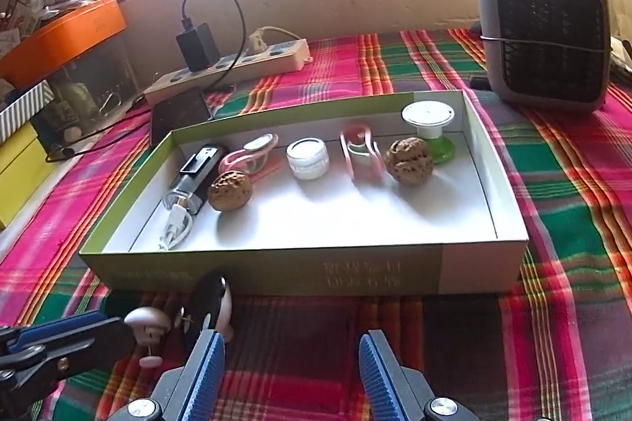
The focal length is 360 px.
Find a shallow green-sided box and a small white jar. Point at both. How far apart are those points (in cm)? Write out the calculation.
Shallow green-sided box: pixel (268, 275), depth ≈ 16.6 cm
Small white jar: pixel (307, 158), depth ≈ 22.8 cm
Gap in the image plane ≈ 7.5 cm
Depth gap = 22.8 - 16.6 = 6.2 cm
Straight-line distance = √(gap in the image plane² + depth gap²) = √(7.5² + 6.2²) = 9.7 cm
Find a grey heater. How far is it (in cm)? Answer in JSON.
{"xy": [546, 35], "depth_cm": 18.2}
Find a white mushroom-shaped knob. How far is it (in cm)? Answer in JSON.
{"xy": [148, 321], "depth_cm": 16.4}
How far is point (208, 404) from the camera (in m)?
0.10
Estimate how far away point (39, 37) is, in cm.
38.3
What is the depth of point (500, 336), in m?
0.13
